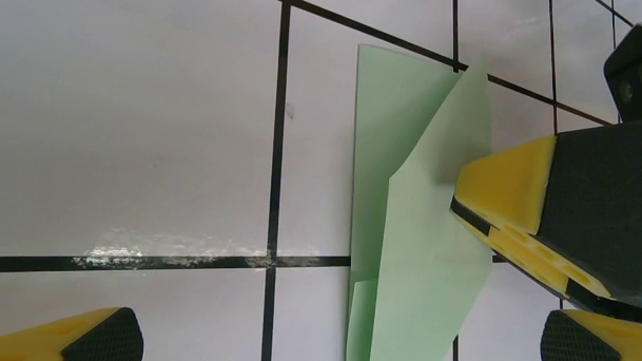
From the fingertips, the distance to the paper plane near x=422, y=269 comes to 10.3cm.
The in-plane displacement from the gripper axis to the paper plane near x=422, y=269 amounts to 3.7cm right and 5.0cm down.
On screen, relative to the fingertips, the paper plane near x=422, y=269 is higher.
